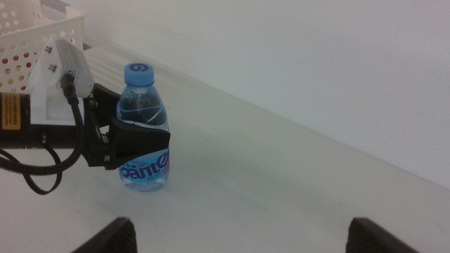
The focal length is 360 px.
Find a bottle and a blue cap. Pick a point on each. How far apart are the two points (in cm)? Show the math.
Bottle: pixel (141, 108), depth ≈ 39.9 cm
Blue cap: pixel (139, 72), depth ≈ 38.0 cm
Offset in the image plane ≈ 3.6 cm
Depth offset = 39.9 − 38.0 = 1.9 cm
Straight-line distance = √(offset in the image plane² + depth offset²) = √(3.6² + 1.9²) = 4.1 cm
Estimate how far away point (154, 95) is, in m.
0.411
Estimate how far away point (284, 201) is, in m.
0.496
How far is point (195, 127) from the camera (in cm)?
61.6
